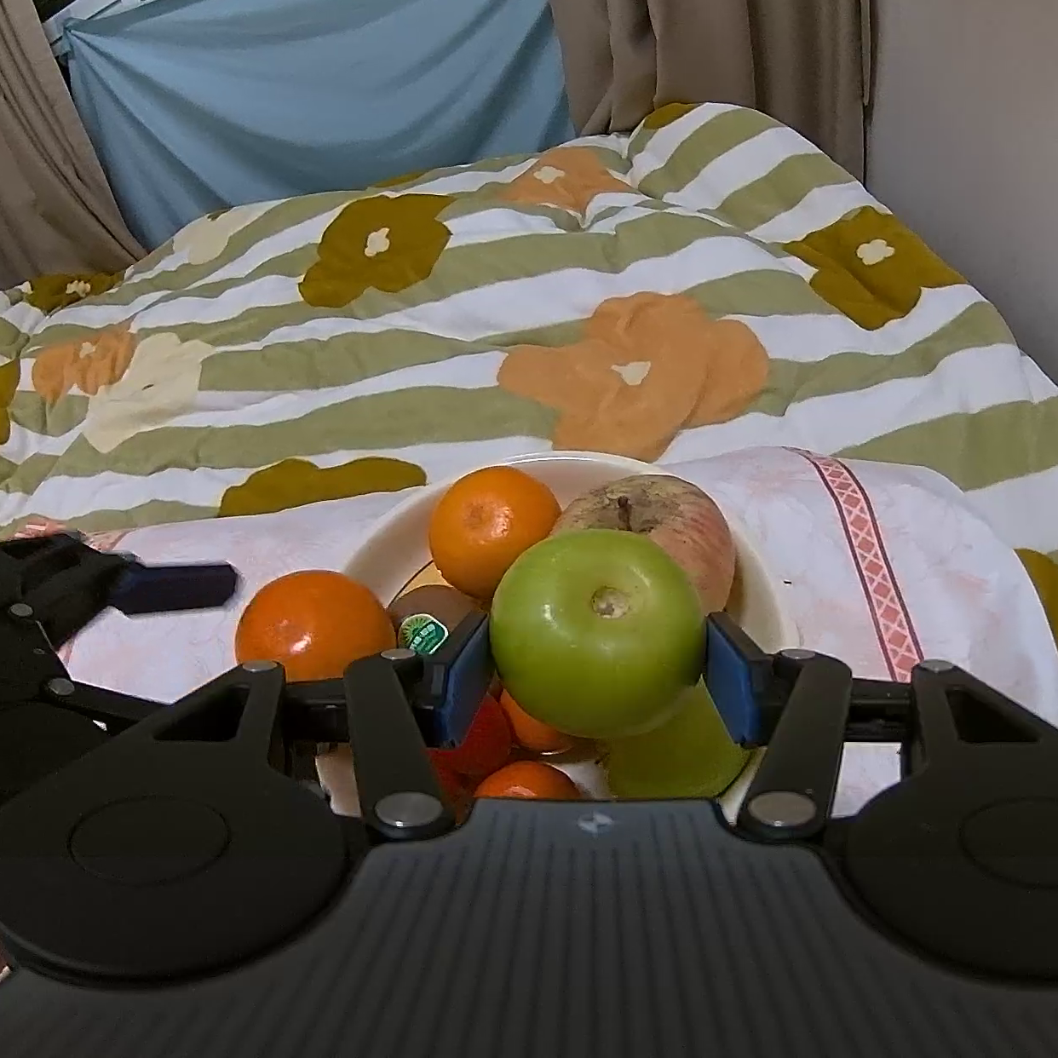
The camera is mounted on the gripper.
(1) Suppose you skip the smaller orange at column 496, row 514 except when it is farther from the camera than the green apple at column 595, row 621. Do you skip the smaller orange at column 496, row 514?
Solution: no
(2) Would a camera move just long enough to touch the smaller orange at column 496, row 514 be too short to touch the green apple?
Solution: no
